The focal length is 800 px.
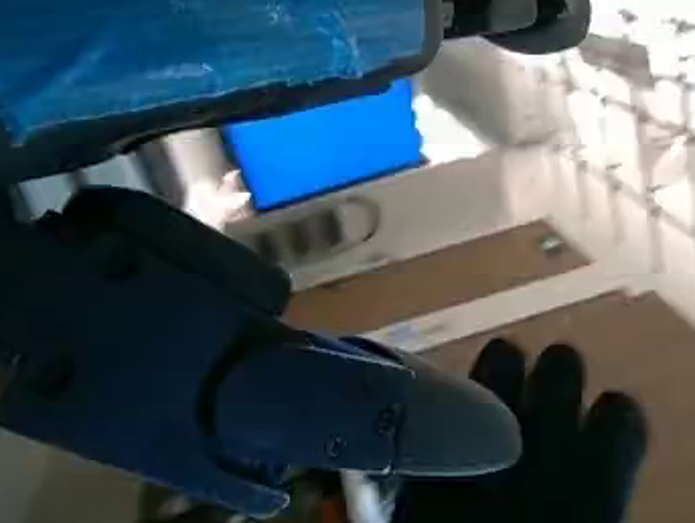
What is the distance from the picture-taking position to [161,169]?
133.0cm

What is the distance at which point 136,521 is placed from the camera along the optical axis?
10.127ft

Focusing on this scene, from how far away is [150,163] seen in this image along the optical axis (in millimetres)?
1292

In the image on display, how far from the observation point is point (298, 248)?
4.75 metres

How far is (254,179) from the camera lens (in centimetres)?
143.0

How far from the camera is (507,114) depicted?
15.964ft

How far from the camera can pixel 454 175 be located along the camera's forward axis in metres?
4.80
